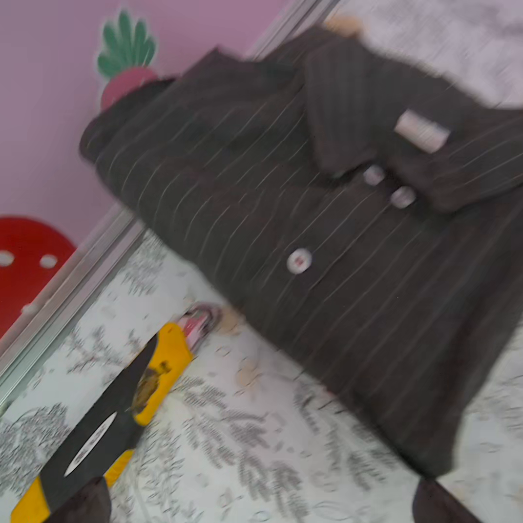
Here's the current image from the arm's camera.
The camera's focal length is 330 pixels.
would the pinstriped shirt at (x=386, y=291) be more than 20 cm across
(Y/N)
Y

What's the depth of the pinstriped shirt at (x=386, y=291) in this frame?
18.0 cm

